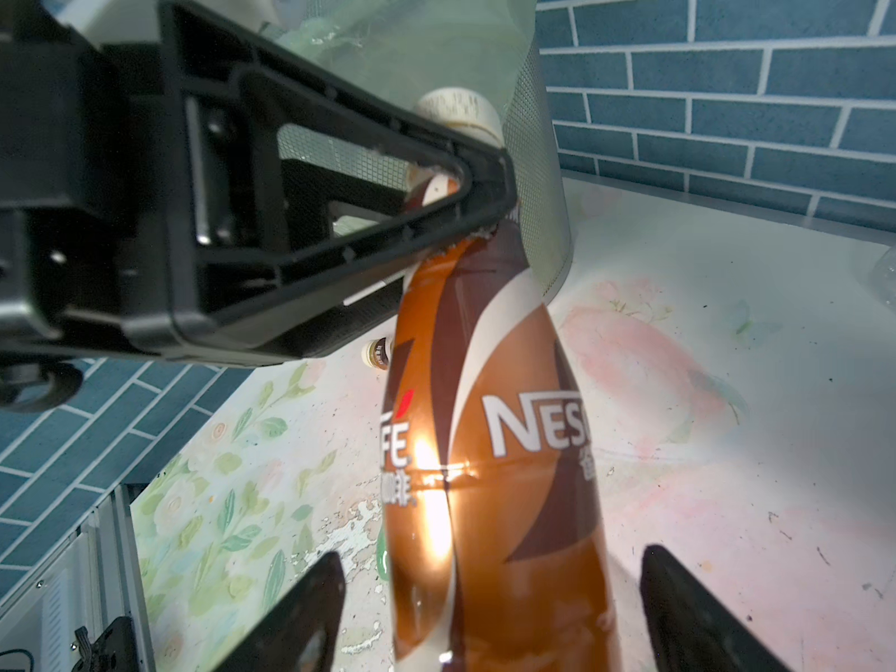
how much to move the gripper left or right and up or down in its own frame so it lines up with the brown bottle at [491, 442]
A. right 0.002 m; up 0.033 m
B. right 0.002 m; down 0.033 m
A.
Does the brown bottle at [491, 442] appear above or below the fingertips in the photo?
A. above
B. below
A.
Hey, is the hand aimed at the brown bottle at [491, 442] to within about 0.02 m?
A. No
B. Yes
A.
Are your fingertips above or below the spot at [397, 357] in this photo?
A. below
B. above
A.
